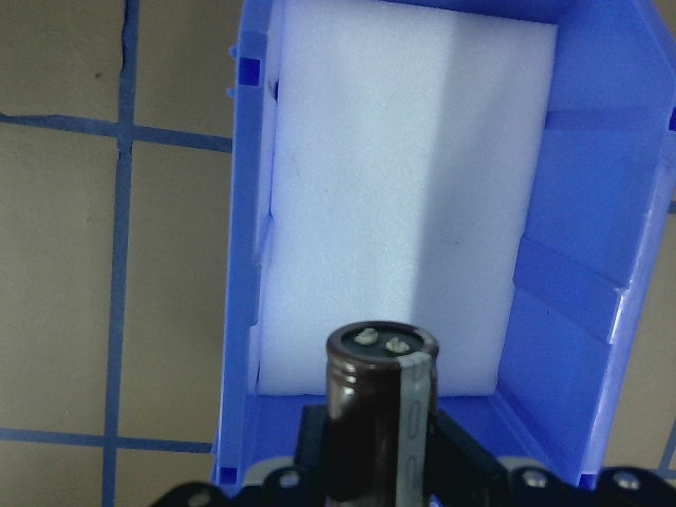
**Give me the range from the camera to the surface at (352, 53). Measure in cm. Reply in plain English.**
From where the picture was taken, the surface at (352, 53) is about 31.4cm away.

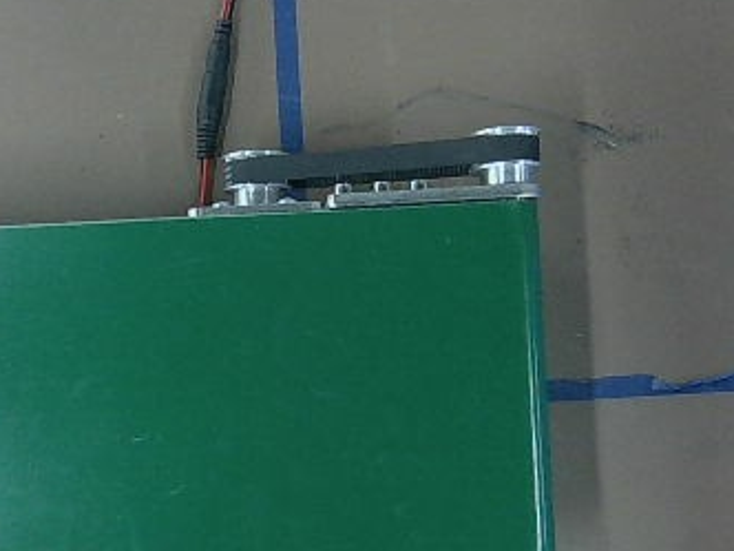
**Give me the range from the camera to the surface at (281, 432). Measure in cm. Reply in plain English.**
From where the picture was taken, the surface at (281, 432) is about 38.0cm away.

